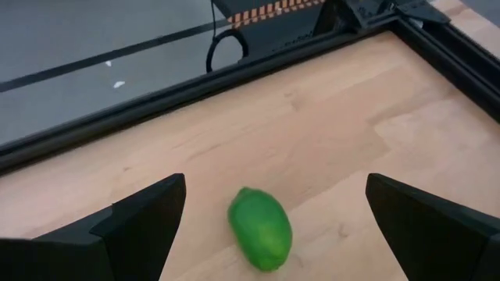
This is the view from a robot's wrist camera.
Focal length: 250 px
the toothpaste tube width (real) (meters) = can't see any toothpaste tube
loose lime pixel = <259, 229>
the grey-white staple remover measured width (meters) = not in the image
